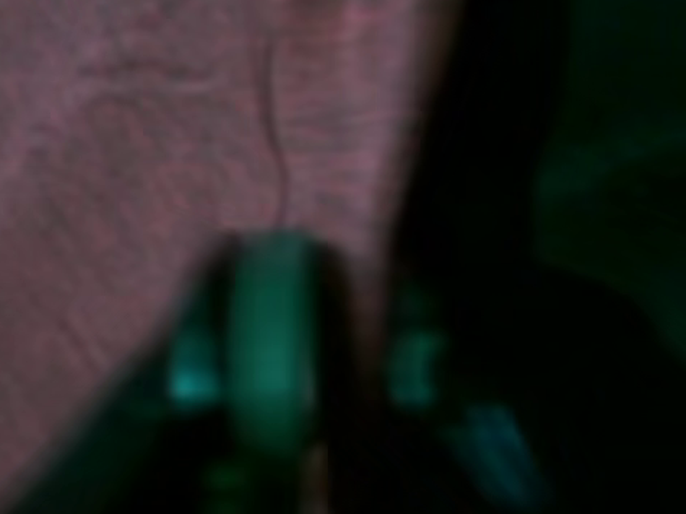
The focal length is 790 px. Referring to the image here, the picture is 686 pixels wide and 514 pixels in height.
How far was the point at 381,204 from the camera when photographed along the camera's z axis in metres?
0.113

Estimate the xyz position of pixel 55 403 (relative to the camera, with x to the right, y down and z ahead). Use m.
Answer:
(-0.064, 0.033, 0.172)

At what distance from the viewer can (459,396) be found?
81 millimetres

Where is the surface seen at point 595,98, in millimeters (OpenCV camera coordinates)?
(32, -20, 104)

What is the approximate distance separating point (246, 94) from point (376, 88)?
0.028 meters

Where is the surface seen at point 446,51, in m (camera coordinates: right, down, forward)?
(0.014, -0.027, 0.111)

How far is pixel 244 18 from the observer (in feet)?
0.445

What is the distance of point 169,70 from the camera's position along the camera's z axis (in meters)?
0.150

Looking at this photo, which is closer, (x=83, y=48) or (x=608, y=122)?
(x=608, y=122)

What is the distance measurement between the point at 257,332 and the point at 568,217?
4.4 centimetres

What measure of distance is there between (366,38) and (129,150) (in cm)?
6.0

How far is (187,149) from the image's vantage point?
148 millimetres

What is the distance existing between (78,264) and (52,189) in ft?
0.058

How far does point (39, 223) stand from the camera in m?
0.173

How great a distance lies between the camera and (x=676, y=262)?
0.098m

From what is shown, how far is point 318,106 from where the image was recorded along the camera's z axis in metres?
0.122

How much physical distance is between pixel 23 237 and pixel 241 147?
0.069 metres

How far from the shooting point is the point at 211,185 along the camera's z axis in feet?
0.472
